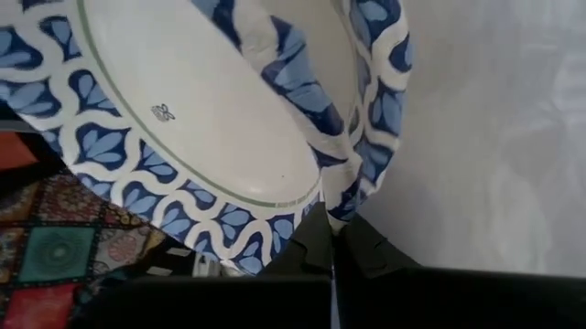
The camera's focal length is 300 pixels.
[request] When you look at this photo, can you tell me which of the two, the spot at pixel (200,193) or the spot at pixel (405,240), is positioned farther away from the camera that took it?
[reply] the spot at pixel (405,240)
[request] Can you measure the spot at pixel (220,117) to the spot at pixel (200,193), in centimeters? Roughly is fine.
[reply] 4 centimetres
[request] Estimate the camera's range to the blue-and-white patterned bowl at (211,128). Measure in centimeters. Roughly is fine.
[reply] 15 centimetres
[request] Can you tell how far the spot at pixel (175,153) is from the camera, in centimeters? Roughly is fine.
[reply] 16 centimetres
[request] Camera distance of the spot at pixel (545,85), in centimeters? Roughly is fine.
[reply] 14 centimetres
